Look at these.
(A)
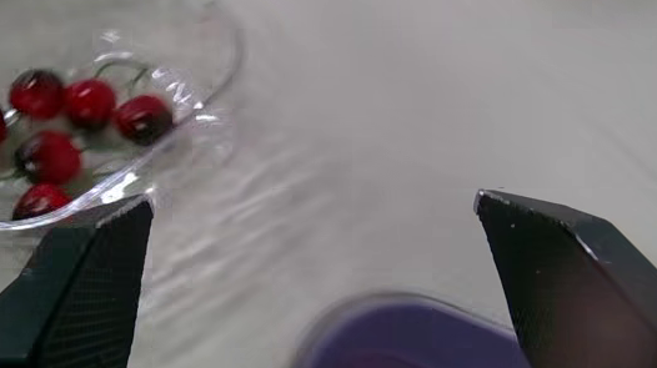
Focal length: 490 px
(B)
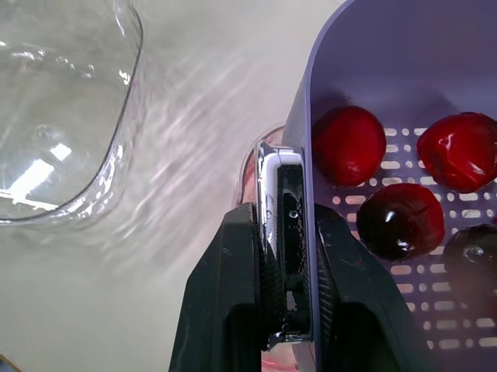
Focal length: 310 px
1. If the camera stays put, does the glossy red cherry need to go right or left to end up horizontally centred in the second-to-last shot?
right
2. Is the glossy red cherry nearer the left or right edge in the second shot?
right
